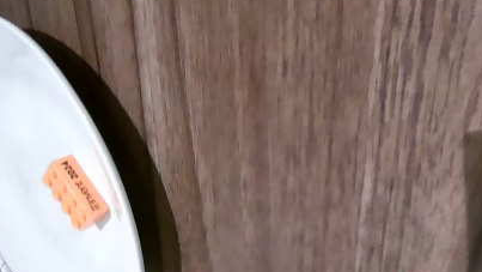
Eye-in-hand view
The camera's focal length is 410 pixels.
Query: Estimate the block's real width, not how big it looks in the image.
Result: Roughly 2.2 cm.
Query: Camera-wise, the plate or the block, which is closer?
Result: The closer one is the block.
Query: Guess the length of the block.
Result: Best guess, 4.3 cm.
